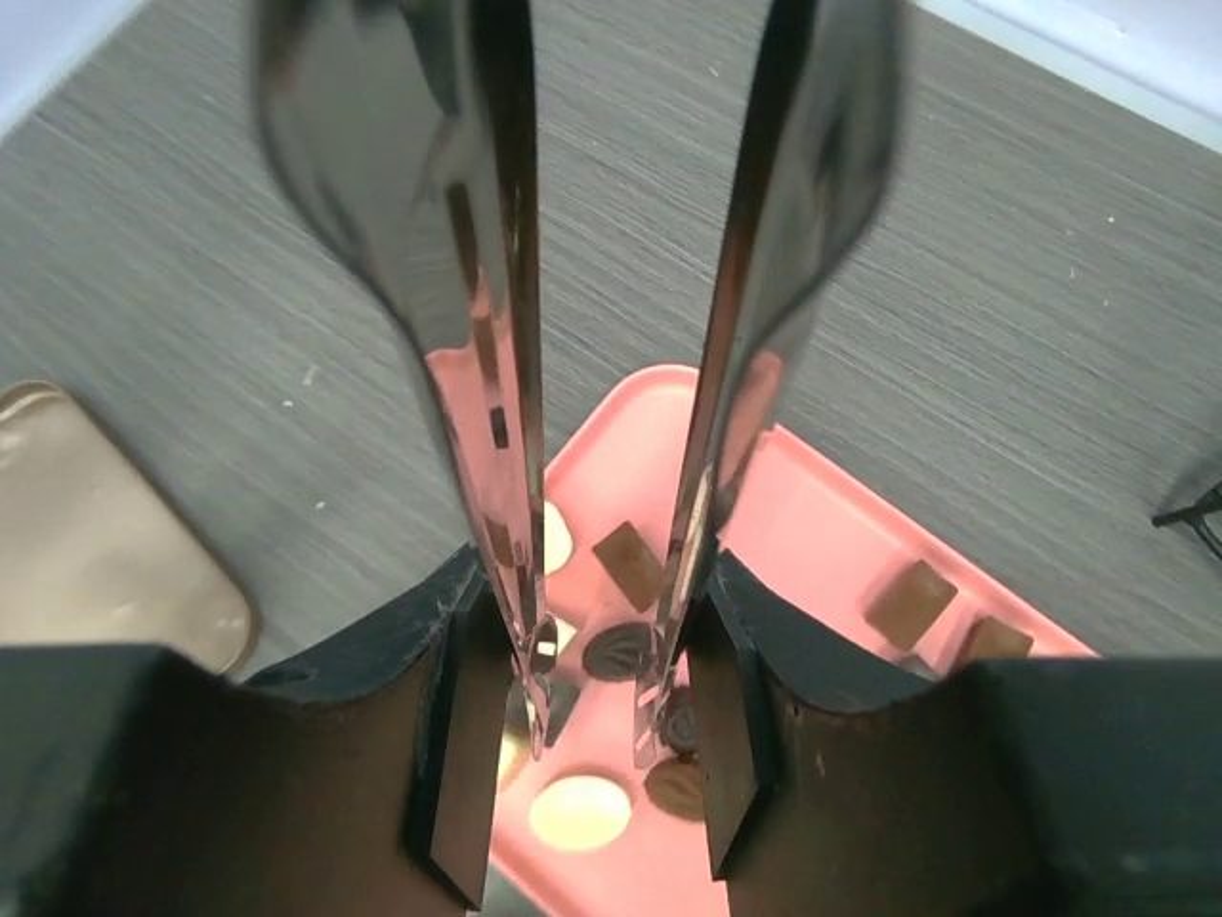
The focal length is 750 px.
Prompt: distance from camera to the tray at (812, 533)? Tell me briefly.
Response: Close to 13.3 inches.

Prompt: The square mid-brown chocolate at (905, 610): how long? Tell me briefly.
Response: Maybe 1.3 inches.

